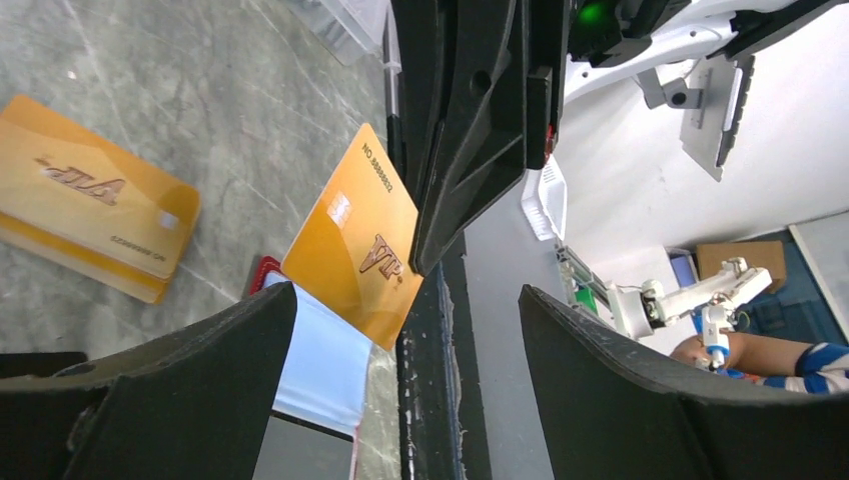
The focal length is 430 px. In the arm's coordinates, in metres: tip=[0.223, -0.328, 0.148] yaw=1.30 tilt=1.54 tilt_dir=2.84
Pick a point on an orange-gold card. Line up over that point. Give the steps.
Orange-gold card: at (345, 262)
Going straight down, the gripper lands at: (369, 307)
Error right in the picture: about -0.023 m
Error up in the picture: about 0.004 m
Picture right, in the arm's axes = (cos(yaw), sin(yaw)) = (cos(1.30), sin(1.30)) = (0.267, 0.964)
Picture up, in the arm's axes = (-sin(yaw), cos(yaw)) = (-0.964, 0.267)
Move = error right * picture right + error up * picture up = -0.023 * (0.267, 0.964) + 0.004 * (-0.964, 0.267) = (-0.010, -0.021) m
New position = tip + move = (0.223, -0.328) + (-0.010, -0.021) = (0.213, -0.349) m
Distance to move = sqrt((-0.010)^2 + (-0.021)^2) = 0.023 m
Lined up to begin with (within 0.02 m)? 0.023 >= 0.02, so no
